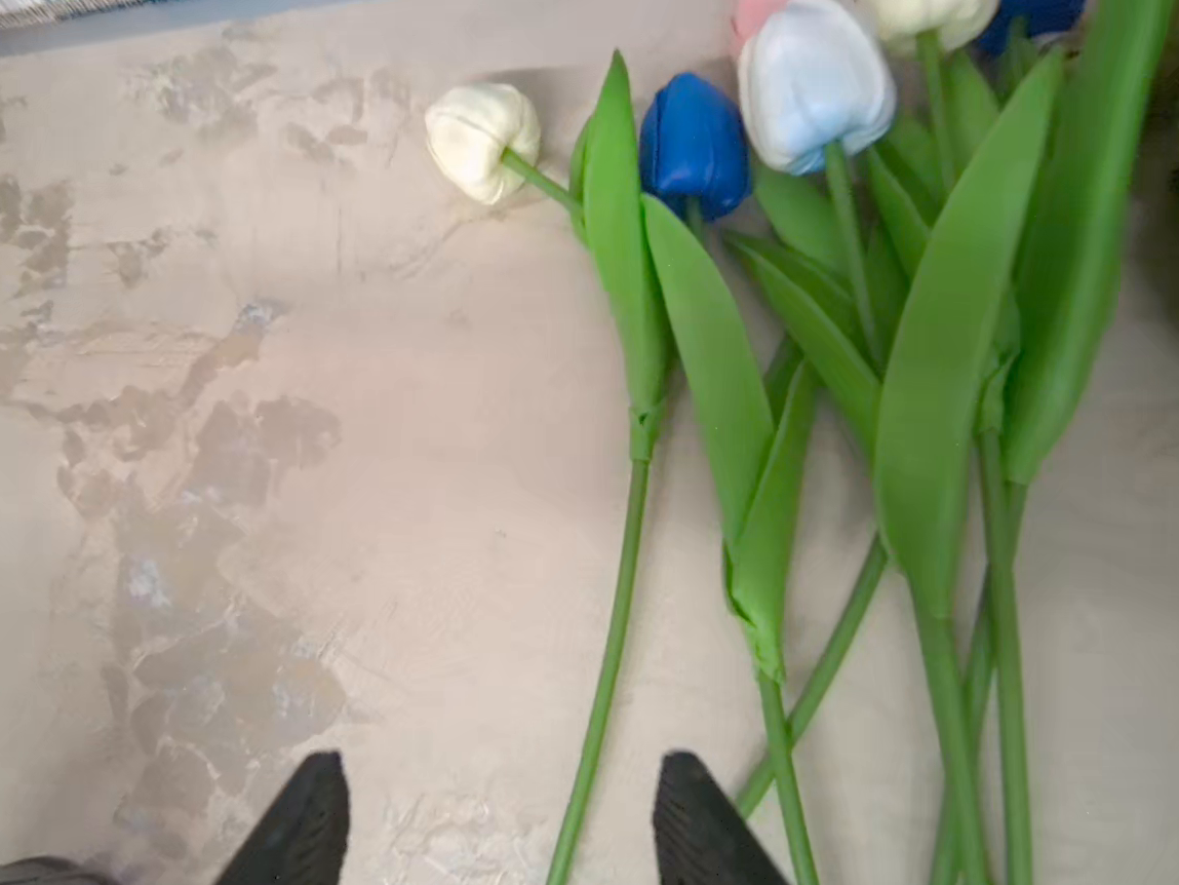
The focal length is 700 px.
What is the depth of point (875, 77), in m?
0.17
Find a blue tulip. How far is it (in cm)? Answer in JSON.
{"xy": [692, 129], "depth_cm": 20.3}
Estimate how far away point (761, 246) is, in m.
0.21
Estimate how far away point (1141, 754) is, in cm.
16.1
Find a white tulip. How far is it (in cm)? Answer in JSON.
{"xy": [480, 121], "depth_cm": 23.0}
